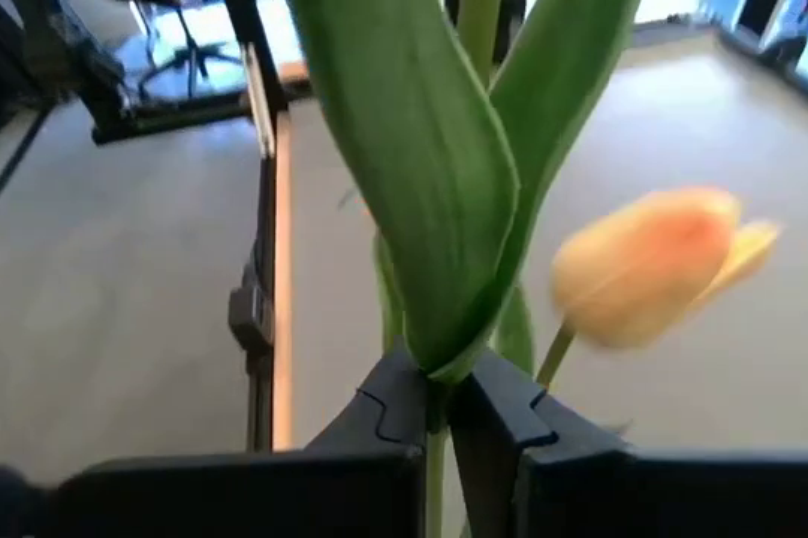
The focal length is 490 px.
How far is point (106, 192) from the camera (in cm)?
218.1
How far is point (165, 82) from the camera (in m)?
2.73
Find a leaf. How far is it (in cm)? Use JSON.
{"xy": [409, 112], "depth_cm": 6.8}
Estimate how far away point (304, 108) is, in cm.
76.9
